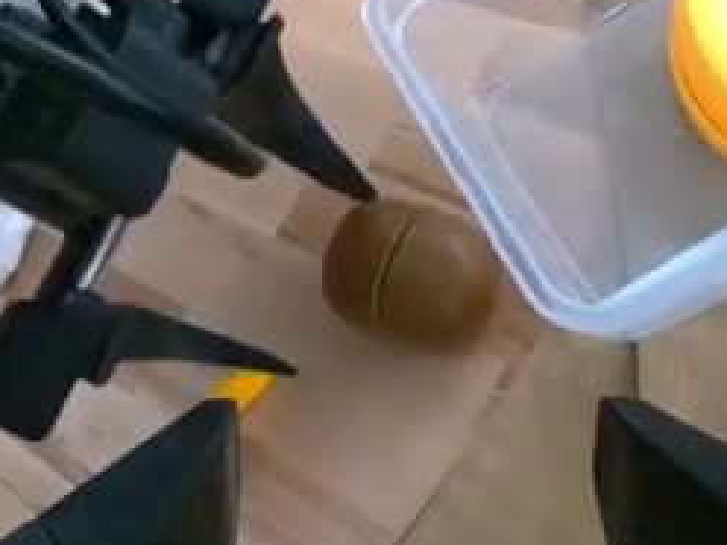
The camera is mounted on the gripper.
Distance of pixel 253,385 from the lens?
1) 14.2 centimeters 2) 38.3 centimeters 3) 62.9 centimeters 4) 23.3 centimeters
2
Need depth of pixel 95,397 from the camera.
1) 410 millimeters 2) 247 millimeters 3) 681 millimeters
1
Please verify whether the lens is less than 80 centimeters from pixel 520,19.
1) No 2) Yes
2
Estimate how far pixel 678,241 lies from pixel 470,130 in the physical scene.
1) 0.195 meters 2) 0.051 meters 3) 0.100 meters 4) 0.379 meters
3
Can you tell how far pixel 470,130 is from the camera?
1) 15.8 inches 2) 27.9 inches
1
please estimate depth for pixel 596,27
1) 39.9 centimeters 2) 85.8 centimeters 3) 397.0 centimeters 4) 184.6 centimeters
1
